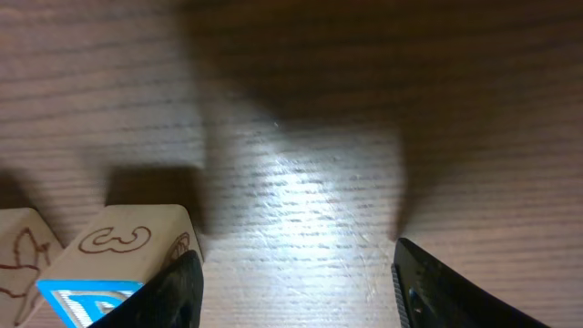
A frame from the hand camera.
What left-right shift would put the TCP in line with the block seen at (138, 236)?
Answer:
Left by 43 mm.
Homework: given the wrist camera view, must the robot's hand move up or down to point directly at the block seen at (138, 236)?
Answer:
Up.
